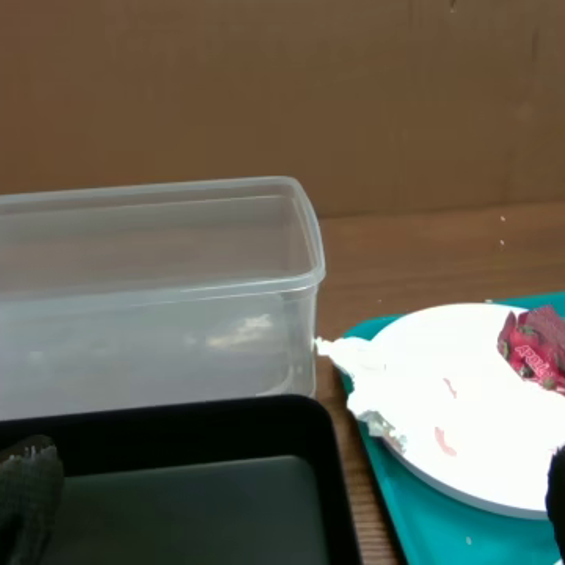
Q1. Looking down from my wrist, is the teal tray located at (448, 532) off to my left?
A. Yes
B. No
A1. B

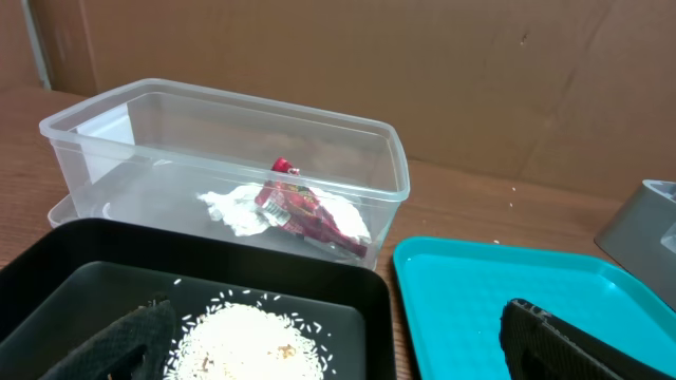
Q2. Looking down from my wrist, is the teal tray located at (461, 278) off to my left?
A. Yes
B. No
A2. B

